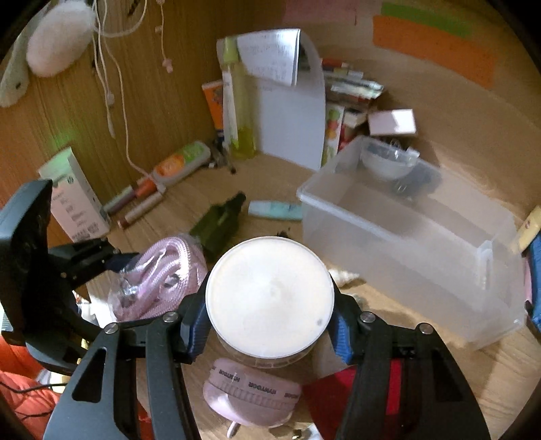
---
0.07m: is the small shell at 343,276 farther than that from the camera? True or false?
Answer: true
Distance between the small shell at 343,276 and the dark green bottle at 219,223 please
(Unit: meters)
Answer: 0.133
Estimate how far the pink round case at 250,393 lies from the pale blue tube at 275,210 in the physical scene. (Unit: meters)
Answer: 0.195
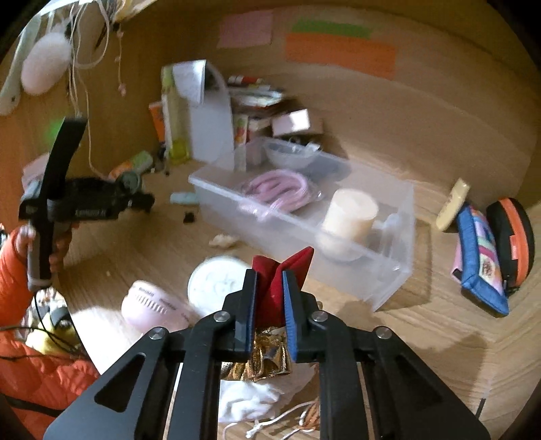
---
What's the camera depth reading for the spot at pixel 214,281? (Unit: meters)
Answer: 0.176
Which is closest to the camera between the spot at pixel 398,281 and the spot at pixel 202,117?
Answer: spot at pixel 398,281
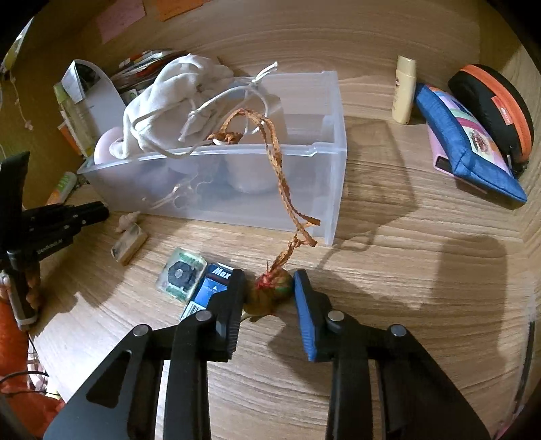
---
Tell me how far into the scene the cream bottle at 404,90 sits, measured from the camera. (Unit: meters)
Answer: 0.185
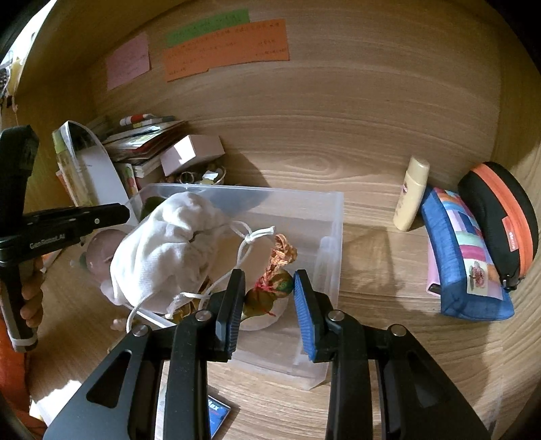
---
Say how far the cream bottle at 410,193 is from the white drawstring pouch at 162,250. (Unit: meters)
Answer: 0.263
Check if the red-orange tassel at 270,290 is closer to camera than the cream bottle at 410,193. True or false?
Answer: true
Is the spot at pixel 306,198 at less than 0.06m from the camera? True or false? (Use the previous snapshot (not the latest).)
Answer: false
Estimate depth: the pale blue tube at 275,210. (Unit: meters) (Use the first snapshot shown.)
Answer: 0.246
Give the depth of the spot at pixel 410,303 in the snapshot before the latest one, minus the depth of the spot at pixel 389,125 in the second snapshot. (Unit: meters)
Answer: -0.181
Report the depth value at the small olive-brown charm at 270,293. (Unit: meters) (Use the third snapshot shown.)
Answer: 0.111
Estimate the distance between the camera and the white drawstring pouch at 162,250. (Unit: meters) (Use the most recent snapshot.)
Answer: 0.097
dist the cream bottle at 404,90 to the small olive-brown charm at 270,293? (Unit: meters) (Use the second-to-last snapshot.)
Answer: 0.285
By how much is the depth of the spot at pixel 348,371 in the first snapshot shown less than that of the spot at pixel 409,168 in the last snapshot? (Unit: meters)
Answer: 0.105
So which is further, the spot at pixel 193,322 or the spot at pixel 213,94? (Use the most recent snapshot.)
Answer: spot at pixel 213,94
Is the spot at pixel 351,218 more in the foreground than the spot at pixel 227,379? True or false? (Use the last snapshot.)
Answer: false
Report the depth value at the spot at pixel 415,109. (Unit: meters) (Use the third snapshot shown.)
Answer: 0.217
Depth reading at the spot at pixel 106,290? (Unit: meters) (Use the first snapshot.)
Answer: 0.183
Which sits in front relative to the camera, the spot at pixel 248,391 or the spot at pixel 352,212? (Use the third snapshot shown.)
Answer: spot at pixel 248,391
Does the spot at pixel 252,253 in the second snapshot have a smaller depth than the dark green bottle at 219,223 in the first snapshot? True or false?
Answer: false
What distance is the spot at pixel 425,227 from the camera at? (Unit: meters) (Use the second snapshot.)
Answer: 0.284
